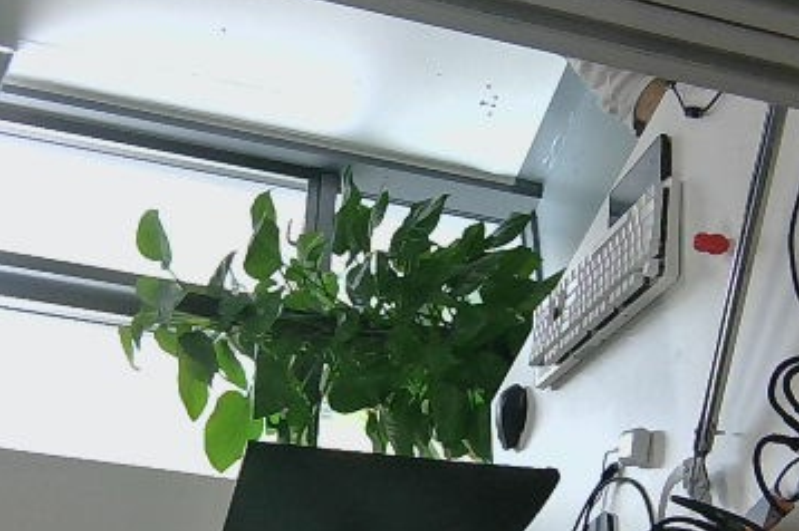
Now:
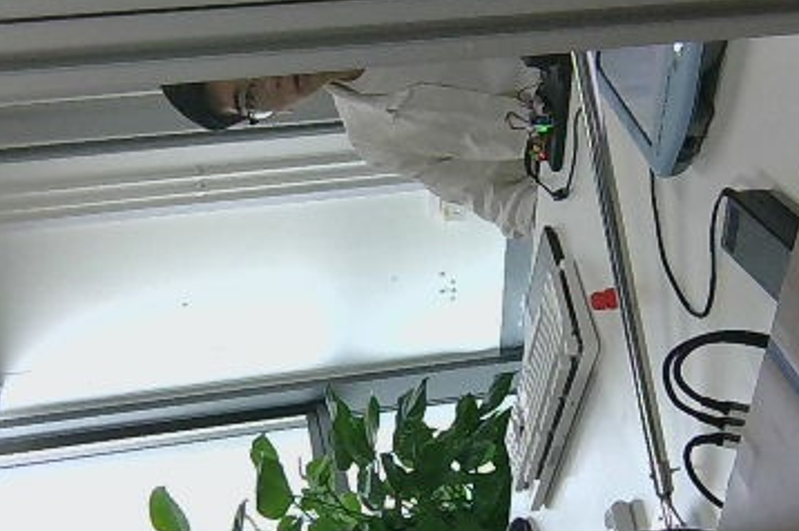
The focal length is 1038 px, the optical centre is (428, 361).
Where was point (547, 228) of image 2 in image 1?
[664, 136]
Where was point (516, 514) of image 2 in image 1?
[516, 381]
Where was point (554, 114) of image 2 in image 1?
hidden
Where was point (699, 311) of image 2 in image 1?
out of view
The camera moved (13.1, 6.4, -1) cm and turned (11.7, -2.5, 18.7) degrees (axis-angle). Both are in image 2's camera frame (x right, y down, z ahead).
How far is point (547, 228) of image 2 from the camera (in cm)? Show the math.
Match in image 1: (664, 136)
Lens distortion: small
With the camera's turn undone = (664, 136) rotated by (-11.7, 2.5, -18.7) degrees = (654, 277)
Disparity in x = 654 - 547 = 107 px
Pixels from centre = 654 - 428 = 226 px
Depth = (focal length · move right - pixels from centre · move ahead) / disparity = (1038 · 13.1 - 226 · (-1)) / 107 = (13597.8 - (-226)) / 107 = 13823.8 / 107 = 129.2 cm
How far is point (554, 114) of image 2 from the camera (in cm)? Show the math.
Match in image 1: hidden, so can't triangulate
Estimated depth ≈ 119.3 cm
